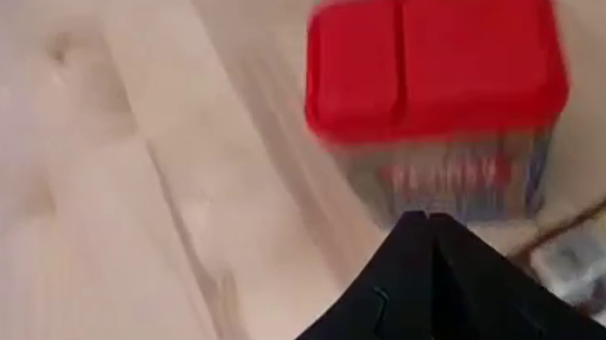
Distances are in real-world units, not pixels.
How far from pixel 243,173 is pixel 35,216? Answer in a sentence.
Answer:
From pixel 35,216 to pixel 243,173 it is 3.8 inches.
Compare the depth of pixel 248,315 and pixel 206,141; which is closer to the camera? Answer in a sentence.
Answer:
Of pixel 206,141 and pixel 248,315, the one nearer the lens is pixel 248,315.
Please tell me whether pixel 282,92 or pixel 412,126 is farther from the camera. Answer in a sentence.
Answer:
Of pixel 282,92 and pixel 412,126, the more distant from the viewpoint is pixel 282,92.
